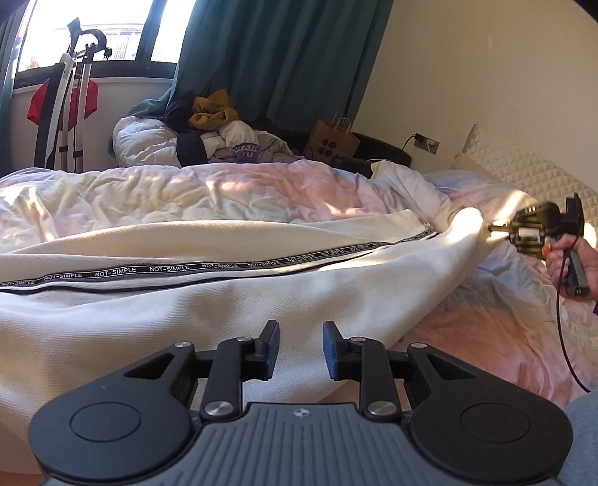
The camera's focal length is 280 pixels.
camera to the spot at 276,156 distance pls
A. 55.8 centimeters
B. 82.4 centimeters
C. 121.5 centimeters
C
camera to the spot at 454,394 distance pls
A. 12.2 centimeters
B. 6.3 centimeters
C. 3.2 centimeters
B
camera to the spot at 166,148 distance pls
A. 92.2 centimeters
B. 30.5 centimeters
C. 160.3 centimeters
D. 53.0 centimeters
A
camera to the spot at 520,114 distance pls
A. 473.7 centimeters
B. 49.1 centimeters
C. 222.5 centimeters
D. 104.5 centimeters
D
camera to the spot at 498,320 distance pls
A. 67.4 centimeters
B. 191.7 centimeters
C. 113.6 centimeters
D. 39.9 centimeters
D
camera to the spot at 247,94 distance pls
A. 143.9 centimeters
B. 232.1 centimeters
A
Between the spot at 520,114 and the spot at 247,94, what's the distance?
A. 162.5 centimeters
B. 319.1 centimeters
A
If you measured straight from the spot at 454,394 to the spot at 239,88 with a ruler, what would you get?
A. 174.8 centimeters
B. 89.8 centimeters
A
